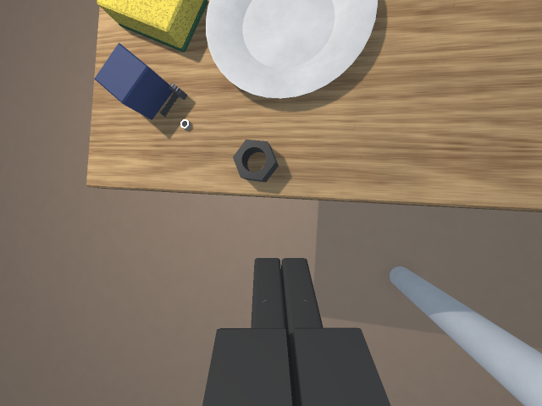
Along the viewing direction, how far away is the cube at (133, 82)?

Approximately 22.4 cm

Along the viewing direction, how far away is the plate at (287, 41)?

Approximately 24.0 cm

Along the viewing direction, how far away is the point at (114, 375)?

Approximately 123.6 cm

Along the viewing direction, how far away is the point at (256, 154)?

Approximately 24.7 cm

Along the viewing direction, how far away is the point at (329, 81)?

Approximately 21.9 cm

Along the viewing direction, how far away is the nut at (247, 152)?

Approximately 23.5 cm

